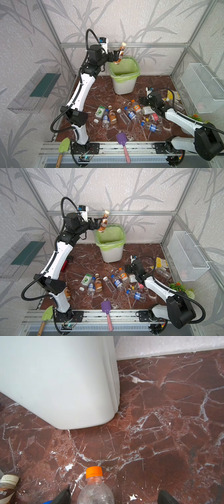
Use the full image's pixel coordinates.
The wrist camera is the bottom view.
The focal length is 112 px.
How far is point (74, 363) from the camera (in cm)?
14.6
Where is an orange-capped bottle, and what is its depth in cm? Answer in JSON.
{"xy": [95, 502], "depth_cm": 16.7}
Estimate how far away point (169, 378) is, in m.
0.311
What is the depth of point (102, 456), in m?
0.258
